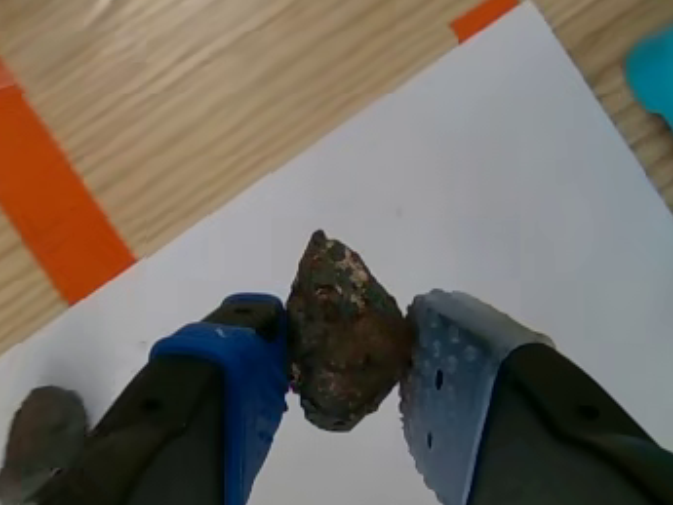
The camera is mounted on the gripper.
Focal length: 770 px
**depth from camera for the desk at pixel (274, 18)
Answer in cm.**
19.4cm or so.

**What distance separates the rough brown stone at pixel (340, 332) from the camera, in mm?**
Close to 129mm.

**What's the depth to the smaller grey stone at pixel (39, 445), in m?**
Maybe 0.156m.

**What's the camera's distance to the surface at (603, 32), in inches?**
8.1in from the camera.

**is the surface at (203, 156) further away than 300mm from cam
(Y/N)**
N

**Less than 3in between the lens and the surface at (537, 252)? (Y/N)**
N

